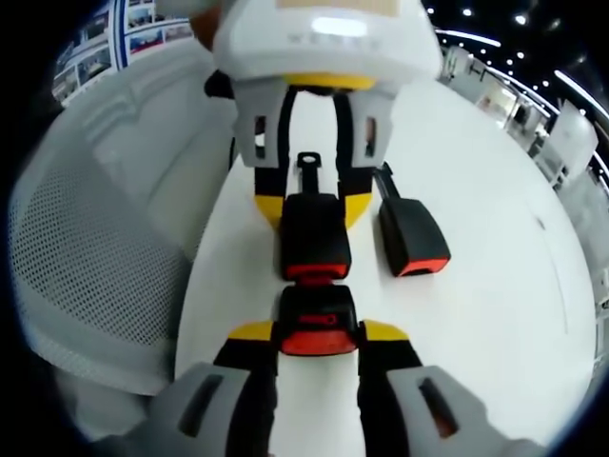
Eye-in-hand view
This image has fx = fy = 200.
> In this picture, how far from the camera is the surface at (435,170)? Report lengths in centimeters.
24.8
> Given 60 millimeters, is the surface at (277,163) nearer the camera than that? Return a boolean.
False
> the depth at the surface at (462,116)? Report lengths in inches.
19.0
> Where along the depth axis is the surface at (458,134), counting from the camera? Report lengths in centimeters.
35.6
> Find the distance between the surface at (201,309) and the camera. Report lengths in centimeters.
13.6
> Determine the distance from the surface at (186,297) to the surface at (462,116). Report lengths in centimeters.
88.7
